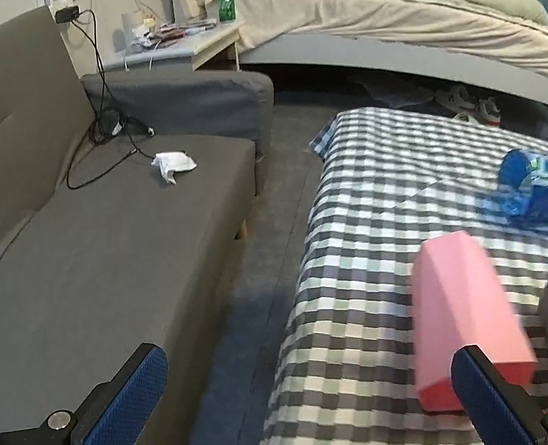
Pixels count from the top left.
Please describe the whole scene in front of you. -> A table with a black and white checked cloth holds a pink block-shaped object and a blue object near the right edge. To the left is a grey sofa with a black cable and a crumpled white tissue on it. In the background there is a cluttered white table and what looks like a bed with shoes underneath.
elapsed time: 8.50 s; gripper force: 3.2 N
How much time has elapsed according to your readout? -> 8.50 s
Measure the straight-line distance from pixel (201, 251) to pixel (63, 297). Use metres. Just the number. -> 0.263
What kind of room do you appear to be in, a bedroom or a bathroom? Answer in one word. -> Bedroom
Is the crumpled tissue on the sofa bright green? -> No, it's white.
Tell me how far it is between pixel (262, 325) and pixel (171, 11). Use metres. Just the number. -> 1.496
Kindly provide the distance between pixel (322, 342) and the pink block seen at (468, 308). Use metres. Just the number. -> 0.093
